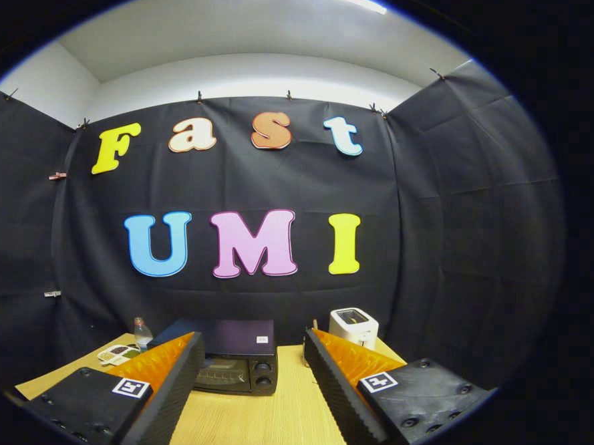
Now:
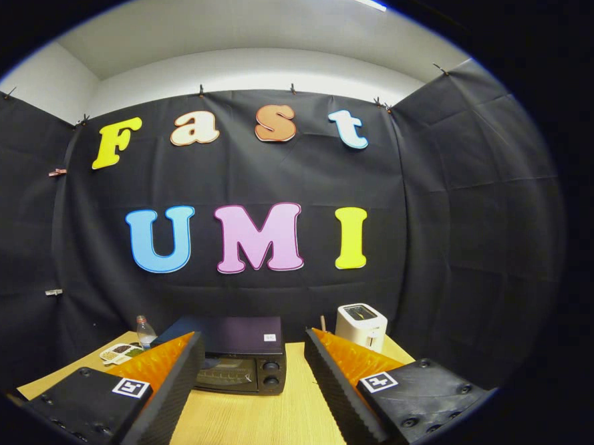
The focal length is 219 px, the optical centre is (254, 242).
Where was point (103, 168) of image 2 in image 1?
[103, 173]
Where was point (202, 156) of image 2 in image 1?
[199, 163]
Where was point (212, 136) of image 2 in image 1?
[209, 143]
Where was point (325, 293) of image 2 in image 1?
[318, 298]
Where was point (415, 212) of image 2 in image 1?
[408, 218]
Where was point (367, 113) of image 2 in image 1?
[363, 120]
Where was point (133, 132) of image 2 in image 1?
[132, 138]
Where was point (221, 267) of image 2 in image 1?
[217, 272]
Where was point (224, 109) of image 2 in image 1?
[221, 116]
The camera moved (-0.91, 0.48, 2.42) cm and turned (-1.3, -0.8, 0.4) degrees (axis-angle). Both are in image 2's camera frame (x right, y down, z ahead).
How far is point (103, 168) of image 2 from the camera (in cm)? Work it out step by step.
Match in image 1: (103, 173)
Lens distortion: too large to triangulate
Estimated depth: about 88.2 cm
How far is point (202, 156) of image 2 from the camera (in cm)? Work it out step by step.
Match in image 1: (199, 163)
Lens distortion: too large to triangulate
Estimated depth: about 90.1 cm
